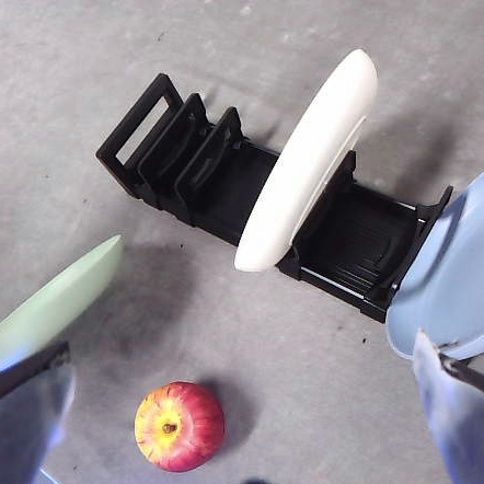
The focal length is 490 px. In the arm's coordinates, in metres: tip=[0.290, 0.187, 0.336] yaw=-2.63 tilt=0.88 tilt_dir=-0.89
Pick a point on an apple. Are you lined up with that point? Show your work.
Apple: pixel (180, 422)
Going straight down, the gripper lands at: (321, 472)
Error right in the picture ~ -0.106 m
Error up in the picture ~ 0.032 m
Picture right, in the arm's axes = (cos(yaw), sin(yaw)) = (cos(-2.63), sin(-2.63)) = (-0.872, -0.490)
Picture up, in the arm's axes = (-sin(yaw), cos(yaw)) = (0.490, -0.872)
Move = error right * picture right + error up * picture up = -0.106 * (-0.872, -0.490) + 0.032 * (0.490, -0.872) = (0.108, 0.024) m
Target = tip + move = (0.290, 0.187) + (0.108, 0.024) = (0.398, 0.211) m
Distance to move = sqrt(0.108**2 + 0.024**2) = 0.111 m
Lined up (within 0.02 m)? 0.111 >= 0.02, so no
